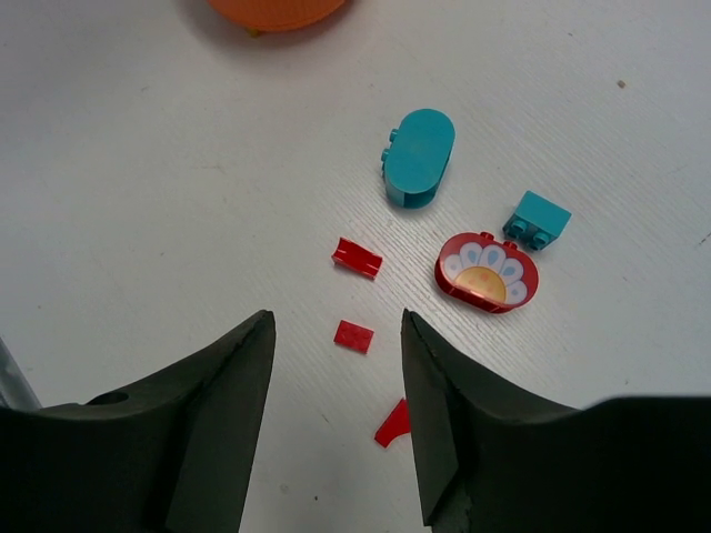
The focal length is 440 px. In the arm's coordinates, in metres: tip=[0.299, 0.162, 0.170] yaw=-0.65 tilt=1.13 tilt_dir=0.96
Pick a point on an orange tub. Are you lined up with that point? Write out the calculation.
Orange tub: at (284, 19)
Spot straight below the gripper: (362, 350)
Error right in the picture ~ -0.058 m
Error up in the picture ~ 0.243 m
Picture right, in the arm's axes = (cos(yaw), sin(yaw)) = (cos(-0.65), sin(-0.65)) = (0.796, -0.605)
Picture up, in the arm's axes = (-sin(yaw), cos(yaw)) = (0.605, 0.796)
Move = error right * picture right + error up * picture up = -0.058 * (0.796, -0.605) + 0.243 * (0.605, 0.796) = (0.101, 0.229) m
Target = tip + move = (0.299, 0.162) + (0.101, 0.229) = (0.400, 0.391) m
Length of the move = sqrt(0.101**2 + 0.229**2) = 0.250 m
Lined up (within 0.02 m)? 0.250 >= 0.02, so no
